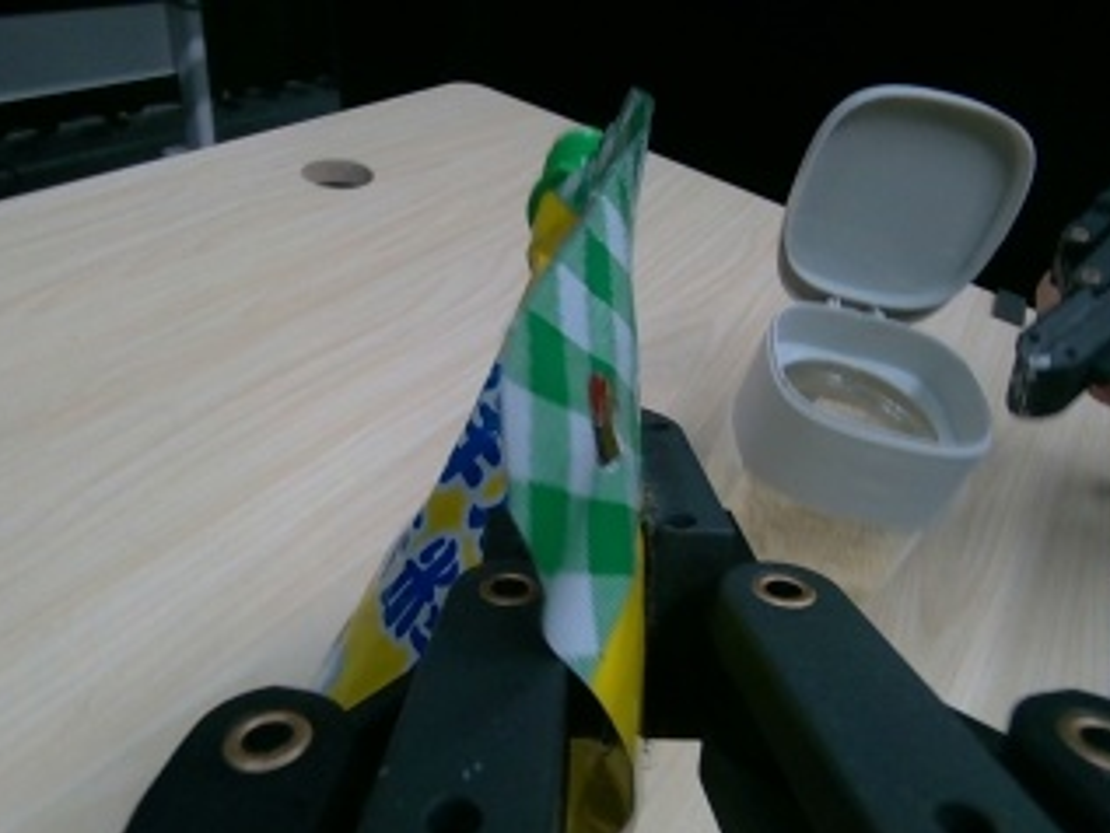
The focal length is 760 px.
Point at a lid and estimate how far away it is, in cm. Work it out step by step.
Pixel: (912, 183)
Endpoints: (870, 306), (942, 91)
Span in pixels = sqrt((942 - 870)^2 + (306 - 91)^2) = 227 px
True span: about 7.7 cm
Distance from the camera = focal length * true span / span in pixels = 760 * 7.7 / 227 = 25.8 cm
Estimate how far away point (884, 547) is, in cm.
26.3
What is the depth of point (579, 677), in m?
0.065
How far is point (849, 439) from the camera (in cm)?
23.2
